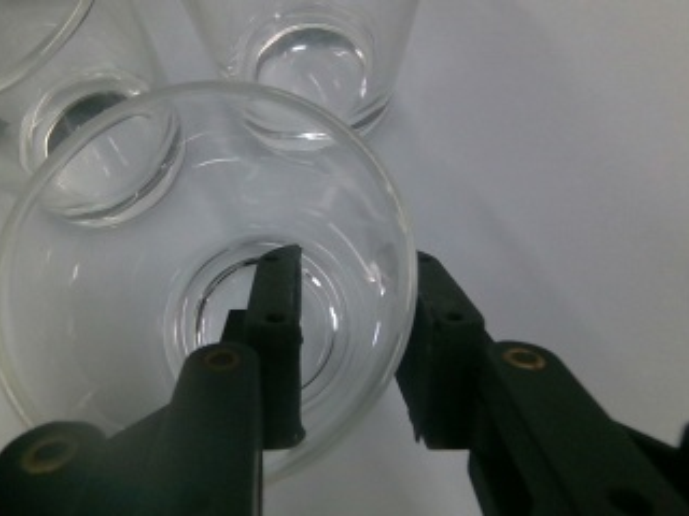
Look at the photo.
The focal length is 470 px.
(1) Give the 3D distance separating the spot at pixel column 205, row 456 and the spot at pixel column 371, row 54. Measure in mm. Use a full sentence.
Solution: The segment joining the spot at pixel column 205, row 456 and the spot at pixel column 371, row 54 has a length of 165 millimeters.
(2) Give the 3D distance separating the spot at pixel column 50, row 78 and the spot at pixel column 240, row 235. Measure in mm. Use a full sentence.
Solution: The segment joining the spot at pixel column 50, row 78 and the spot at pixel column 240, row 235 has a length of 110 millimeters.
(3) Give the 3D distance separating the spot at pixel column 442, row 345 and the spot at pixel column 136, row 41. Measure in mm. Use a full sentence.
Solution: The segment joining the spot at pixel column 442, row 345 and the spot at pixel column 136, row 41 has a length of 189 millimeters.
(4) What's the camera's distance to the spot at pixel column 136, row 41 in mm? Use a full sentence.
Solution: The scene depth at the spot at pixel column 136, row 41 is 192 millimeters.
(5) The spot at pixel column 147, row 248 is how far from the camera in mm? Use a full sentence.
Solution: Relative to the camera, the spot at pixel column 147, row 248 sits at a depth of 164 millimeters.
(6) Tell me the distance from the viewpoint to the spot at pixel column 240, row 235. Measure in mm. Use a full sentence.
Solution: Along the camera's viewing axis, the spot at pixel column 240, row 235 is 167 millimeters out.
